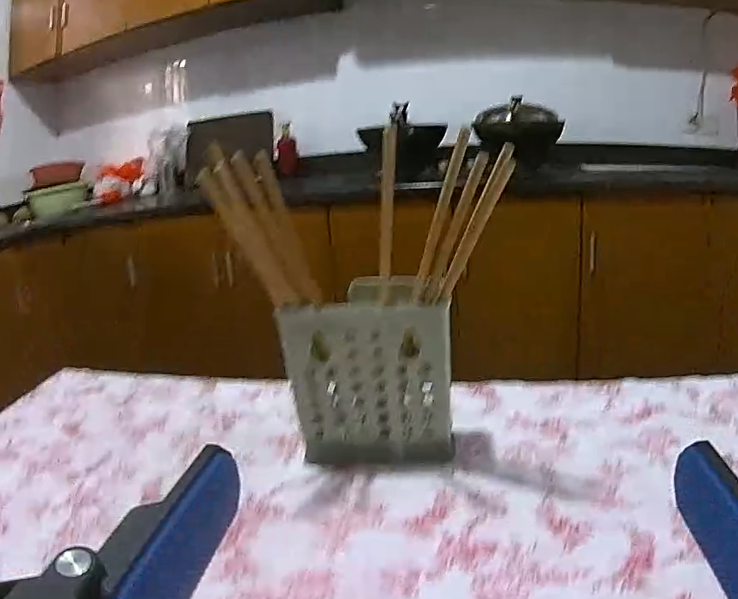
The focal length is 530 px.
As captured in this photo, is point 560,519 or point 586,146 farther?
point 586,146

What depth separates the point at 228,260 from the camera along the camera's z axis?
1.691 m

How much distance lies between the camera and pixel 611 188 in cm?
137.5

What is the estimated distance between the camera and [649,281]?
4.659ft

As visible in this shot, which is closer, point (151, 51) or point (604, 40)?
point (604, 40)

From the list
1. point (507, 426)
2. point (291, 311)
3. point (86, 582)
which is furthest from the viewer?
point (507, 426)

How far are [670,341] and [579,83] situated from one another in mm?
1042

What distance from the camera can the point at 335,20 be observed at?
194.3cm

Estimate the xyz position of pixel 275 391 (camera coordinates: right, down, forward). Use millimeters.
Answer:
(-105, 101, 580)

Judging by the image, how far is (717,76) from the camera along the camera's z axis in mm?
1642

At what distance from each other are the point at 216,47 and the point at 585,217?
1.707m

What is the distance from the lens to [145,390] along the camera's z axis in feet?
1.969

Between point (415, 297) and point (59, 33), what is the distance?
7.657 feet

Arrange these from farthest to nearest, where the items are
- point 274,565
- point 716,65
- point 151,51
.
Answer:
point 151,51 > point 716,65 > point 274,565

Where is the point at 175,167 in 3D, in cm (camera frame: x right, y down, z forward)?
(-86.4, -56.9, 216.9)

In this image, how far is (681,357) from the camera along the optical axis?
1459 mm

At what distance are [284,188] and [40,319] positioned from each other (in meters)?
1.047

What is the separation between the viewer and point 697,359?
56.98 inches

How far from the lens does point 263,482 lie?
415 mm

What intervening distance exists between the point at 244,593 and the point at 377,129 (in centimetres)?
152.7

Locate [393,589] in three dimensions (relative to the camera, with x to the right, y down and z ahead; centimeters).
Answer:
(0.9, 17.7, 28.9)

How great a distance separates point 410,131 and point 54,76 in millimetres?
1893
